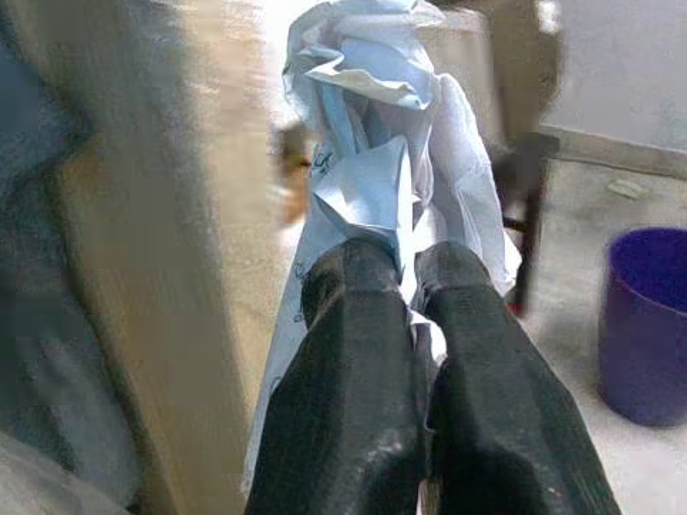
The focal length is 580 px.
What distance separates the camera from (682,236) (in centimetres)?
97.9

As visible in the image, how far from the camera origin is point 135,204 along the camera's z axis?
1.160 feet

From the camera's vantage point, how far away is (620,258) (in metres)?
0.964

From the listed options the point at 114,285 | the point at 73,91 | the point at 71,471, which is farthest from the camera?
the point at 71,471

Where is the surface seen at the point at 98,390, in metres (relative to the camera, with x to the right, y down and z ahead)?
(-0.218, 0.118, 0.525)

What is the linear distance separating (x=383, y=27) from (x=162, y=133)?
221 mm

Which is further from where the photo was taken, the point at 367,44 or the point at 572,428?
the point at 367,44

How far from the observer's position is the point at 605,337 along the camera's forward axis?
3.186ft

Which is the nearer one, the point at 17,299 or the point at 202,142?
the point at 202,142

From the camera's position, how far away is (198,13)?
9.91 inches

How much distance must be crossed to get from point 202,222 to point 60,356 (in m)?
0.265

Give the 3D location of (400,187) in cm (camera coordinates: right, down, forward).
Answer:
(0.9, -1.2, 9.6)

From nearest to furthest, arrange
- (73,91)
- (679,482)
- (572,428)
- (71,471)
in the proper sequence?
(572,428), (73,91), (71,471), (679,482)

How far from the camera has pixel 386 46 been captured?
0.100 meters

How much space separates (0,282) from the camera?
46.3 cm

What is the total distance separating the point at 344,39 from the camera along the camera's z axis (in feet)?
0.333

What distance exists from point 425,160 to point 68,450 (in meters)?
0.524

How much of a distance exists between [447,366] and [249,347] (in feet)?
1.034

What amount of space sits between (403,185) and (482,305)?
0.029m

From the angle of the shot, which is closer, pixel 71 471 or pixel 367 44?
pixel 367 44

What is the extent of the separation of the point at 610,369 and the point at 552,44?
54.3 centimetres

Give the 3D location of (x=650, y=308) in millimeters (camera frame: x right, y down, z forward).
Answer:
(449, 74, 840)

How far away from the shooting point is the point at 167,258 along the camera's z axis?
1.181ft
